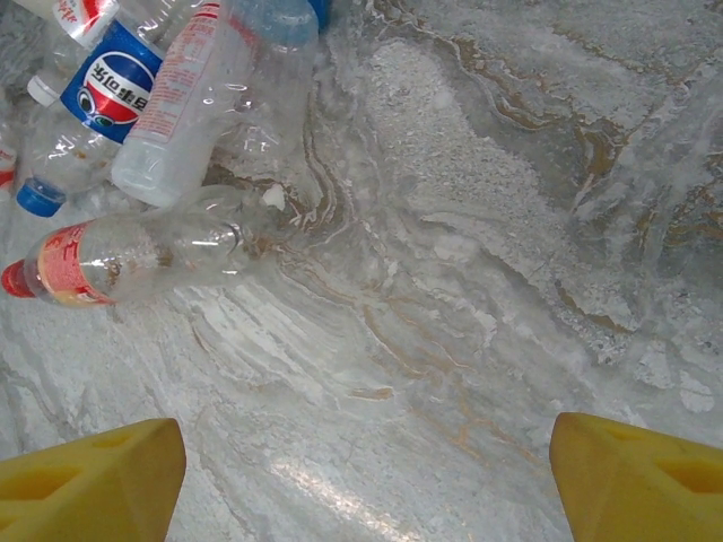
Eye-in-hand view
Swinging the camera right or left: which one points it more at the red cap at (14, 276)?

left

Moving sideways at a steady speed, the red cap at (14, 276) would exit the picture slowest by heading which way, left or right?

right

